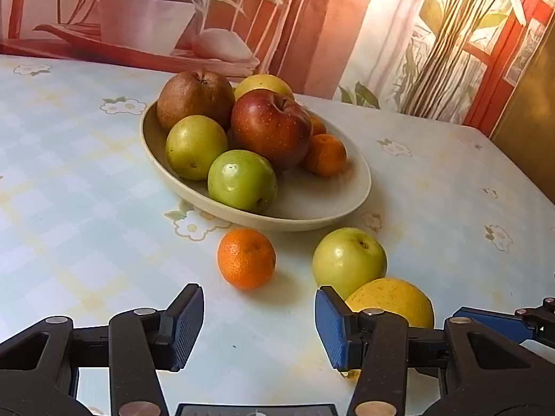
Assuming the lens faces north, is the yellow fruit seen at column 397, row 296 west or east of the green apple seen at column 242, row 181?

East.

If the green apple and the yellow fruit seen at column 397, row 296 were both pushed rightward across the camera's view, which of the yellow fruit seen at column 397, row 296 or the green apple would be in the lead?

The yellow fruit.

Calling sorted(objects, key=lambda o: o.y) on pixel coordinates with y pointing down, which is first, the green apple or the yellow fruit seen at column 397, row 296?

The green apple.

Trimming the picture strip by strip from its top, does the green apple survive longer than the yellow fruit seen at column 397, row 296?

No.

